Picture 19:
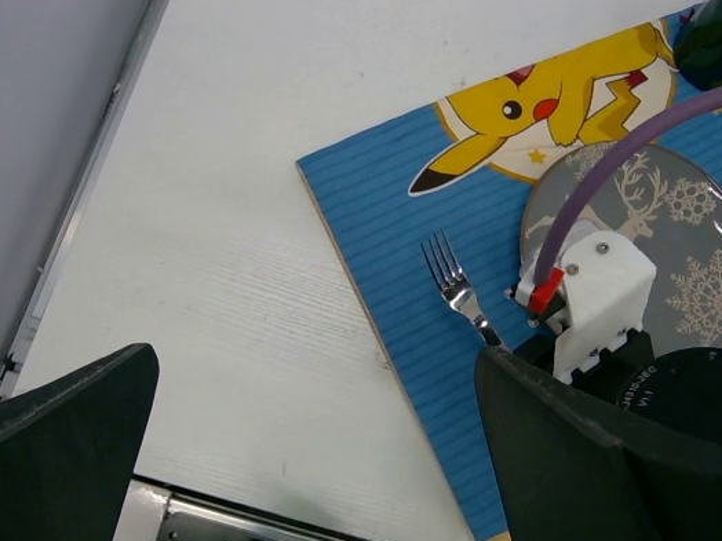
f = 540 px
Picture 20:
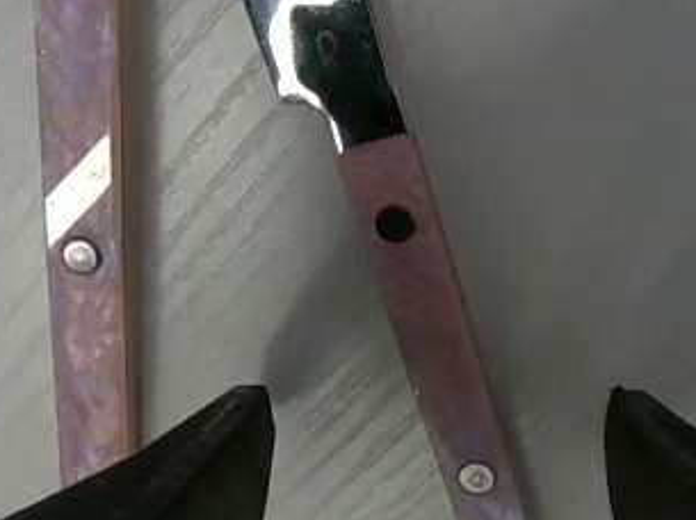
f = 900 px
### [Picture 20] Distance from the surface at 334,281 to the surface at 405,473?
The distance is about 1.5 inches.

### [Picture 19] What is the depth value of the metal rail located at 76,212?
The metal rail located at 76,212 sits about 18.5 inches away.

